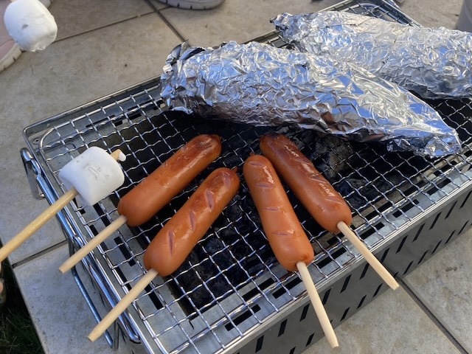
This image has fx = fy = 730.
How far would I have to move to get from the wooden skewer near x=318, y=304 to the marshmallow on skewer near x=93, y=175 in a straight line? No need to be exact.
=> approx. 16 centimeters
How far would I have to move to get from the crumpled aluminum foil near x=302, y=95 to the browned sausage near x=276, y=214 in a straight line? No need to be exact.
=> approx. 11 centimeters
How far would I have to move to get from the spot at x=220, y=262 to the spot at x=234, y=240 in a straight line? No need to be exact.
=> approx. 2 centimeters
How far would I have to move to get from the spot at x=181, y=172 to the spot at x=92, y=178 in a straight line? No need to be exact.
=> approx. 8 centimeters
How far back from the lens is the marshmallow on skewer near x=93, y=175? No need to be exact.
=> approx. 46 centimeters
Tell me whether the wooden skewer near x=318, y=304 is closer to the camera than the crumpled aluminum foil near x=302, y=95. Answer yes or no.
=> yes
